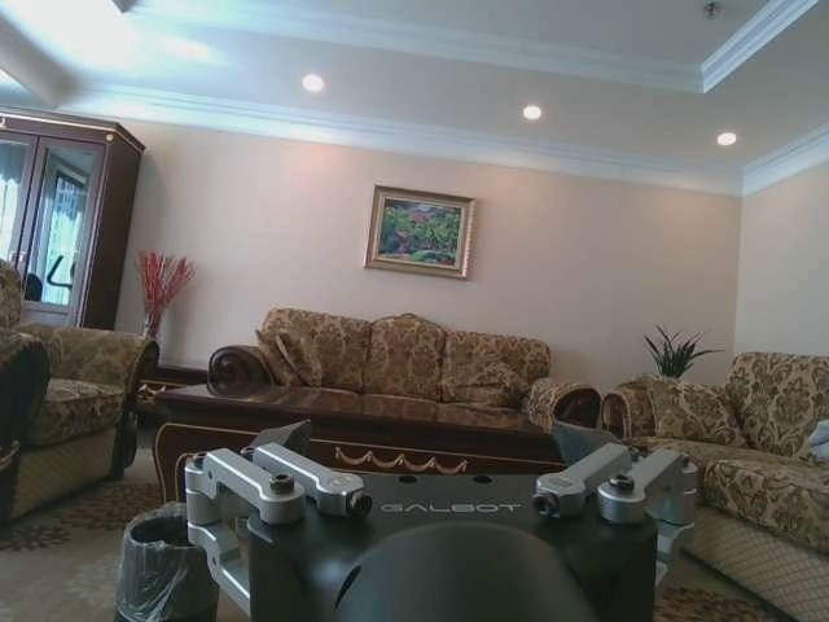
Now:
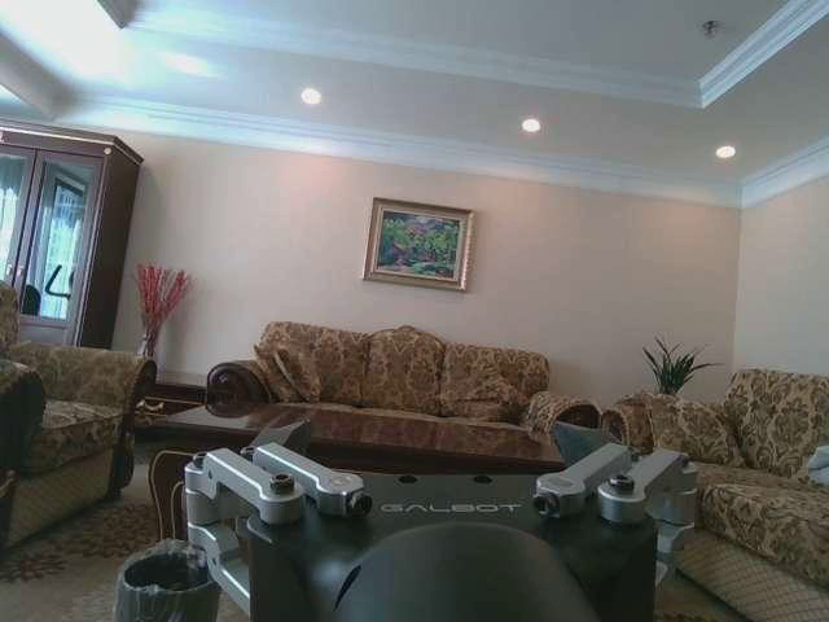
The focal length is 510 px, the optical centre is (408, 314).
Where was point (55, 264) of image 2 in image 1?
[56, 255]
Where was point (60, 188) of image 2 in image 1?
[61, 180]
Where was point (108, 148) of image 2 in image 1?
[109, 135]
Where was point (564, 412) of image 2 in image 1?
[565, 396]
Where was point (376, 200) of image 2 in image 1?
[377, 188]
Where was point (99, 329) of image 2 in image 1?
[100, 317]
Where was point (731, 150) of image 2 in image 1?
[732, 137]
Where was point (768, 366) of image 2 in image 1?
[769, 349]
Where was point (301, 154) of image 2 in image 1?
[302, 142]
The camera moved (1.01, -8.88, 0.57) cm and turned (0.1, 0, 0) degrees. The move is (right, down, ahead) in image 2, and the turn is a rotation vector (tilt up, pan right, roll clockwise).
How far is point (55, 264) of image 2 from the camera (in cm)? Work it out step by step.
Same point in image 1: (56, 255)
Lens distortion: small
Corrected for the turn = (56, 255) rotated by (-0.1, 0, 0) degrees = (56, 256)
Disparity in y = 256 − 264 = -8 px, too small to triangulate
Depth by eye ≈ 339.1 cm
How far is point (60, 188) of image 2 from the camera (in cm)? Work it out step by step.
Same point in image 1: (61, 180)
Lens distortion: small
Corrected for the turn = (61, 180) rotated by (-0.1, 0, 0) degrees = (61, 181)
Disparity in y = 181 − 188 = -7 px, too small to triangulate
Depth by eye ≈ 340.8 cm
